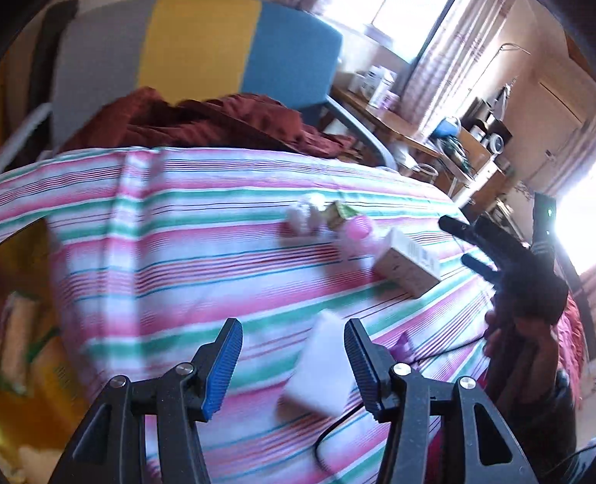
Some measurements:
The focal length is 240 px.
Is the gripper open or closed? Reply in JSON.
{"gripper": "open"}
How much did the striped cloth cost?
I can't tell the striped cloth's price from a photo.
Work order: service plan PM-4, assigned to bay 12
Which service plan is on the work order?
PM-4
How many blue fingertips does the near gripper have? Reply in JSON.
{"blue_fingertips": 2}
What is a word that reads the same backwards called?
A word that reads the same backwards is called a palindrome.
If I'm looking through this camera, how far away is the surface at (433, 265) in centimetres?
30.4 centimetres
